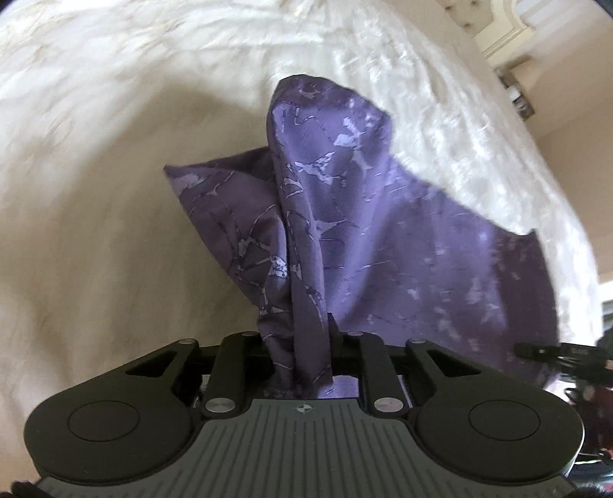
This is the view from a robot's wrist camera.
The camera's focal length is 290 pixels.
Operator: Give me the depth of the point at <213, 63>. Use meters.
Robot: 0.227 m.
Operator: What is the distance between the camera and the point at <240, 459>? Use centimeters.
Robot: 4.5 cm.
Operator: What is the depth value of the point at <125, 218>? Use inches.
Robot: 5.9 in.
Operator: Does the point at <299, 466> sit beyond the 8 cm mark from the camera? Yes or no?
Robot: No.
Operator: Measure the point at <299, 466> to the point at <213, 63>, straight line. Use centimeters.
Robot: 31.4 cm.
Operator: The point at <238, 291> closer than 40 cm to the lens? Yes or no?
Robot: Yes.
